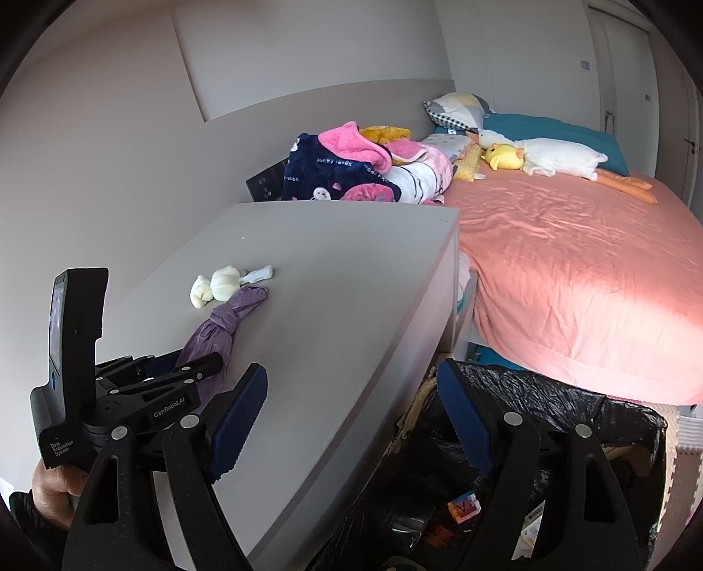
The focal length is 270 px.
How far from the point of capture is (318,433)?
0.16 meters

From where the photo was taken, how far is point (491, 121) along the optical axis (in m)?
1.28

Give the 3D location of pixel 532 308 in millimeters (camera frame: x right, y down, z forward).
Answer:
(504, 36, 635)

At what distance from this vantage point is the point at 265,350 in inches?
8.83

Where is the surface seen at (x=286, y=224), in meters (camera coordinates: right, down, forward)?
(-0.101, -0.110, 0.400)

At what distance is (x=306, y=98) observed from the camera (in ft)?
2.11

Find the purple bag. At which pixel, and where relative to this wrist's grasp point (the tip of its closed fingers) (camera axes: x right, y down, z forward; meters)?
(229, 316), offset (-0.120, -0.016, 0.114)

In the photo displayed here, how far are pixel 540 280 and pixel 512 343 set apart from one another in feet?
0.77

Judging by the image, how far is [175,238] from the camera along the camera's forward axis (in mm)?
466

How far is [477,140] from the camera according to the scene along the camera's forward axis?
1257mm

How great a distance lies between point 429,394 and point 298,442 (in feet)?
0.52

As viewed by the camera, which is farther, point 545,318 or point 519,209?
point 519,209

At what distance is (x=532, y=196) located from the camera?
2.801 feet

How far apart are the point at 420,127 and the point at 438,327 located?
149.7 centimetres

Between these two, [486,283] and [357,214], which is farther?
[486,283]

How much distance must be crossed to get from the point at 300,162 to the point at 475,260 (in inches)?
20.40

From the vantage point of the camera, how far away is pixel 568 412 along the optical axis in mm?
198

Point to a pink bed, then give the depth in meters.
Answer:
[571,264], 0.566 meters

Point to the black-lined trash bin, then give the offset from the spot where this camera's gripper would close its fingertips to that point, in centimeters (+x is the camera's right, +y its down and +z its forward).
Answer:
(549, 404), offset (20.6, 7.8, 8.1)

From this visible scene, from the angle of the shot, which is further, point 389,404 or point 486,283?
point 486,283
